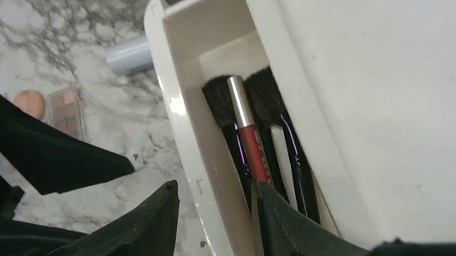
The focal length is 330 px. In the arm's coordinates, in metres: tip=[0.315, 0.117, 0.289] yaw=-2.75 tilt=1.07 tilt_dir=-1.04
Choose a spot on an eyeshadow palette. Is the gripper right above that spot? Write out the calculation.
Eyeshadow palette: pixel (64, 109)
Spot straight below the gripper: (232, 191)
Offset right in the image ≈ -0.320 m
Offset up in the image ≈ 0.141 m
Image right, in the arm's axes = (cos(yaw), sin(yaw)) = (cos(-2.75), sin(-2.75)) = (-0.924, -0.382)
Image up, in the arm's axes = (-sin(yaw), cos(yaw)) = (0.382, -0.924)
Move = offset right × image right + offset up × image up = -0.320 × (-0.924, -0.382) + 0.141 × (0.382, -0.924) = (0.350, -0.008) m
Target = tip + move = (0.315, 0.117) + (0.350, -0.008) = (0.665, 0.109) m
Distance to move = √(0.350² + (-0.008)²) = 0.350 m
Lined up (within 0.02 m)? 0.350 ≥ 0.02, so no
